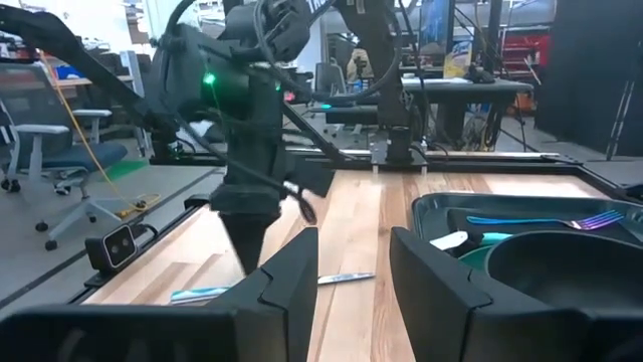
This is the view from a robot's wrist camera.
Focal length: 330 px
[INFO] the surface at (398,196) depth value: 0.62 meters
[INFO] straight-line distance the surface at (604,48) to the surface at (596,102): 0.56 meters
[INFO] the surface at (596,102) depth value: 3.65 meters
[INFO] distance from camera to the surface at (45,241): 2.10 meters
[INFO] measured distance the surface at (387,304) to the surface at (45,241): 2.58 meters
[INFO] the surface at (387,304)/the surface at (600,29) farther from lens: The surface at (600,29)
